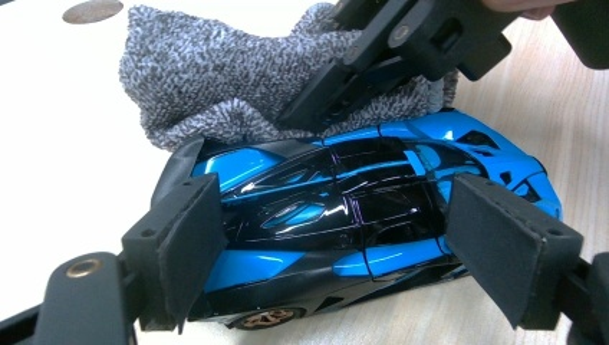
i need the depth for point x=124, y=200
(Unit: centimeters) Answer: It's roughly 14.4 centimeters from the lens.
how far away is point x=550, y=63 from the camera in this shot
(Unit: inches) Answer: Somewhere near 8.0 inches.
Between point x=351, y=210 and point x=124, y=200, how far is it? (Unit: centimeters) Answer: It comes to 11.1 centimeters.
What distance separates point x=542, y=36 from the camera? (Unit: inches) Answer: I'd estimate 8.9 inches.
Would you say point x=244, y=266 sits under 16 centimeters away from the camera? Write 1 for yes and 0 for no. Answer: 1
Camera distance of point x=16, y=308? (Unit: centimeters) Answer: Point x=16, y=308 sits about 11.1 centimeters away.
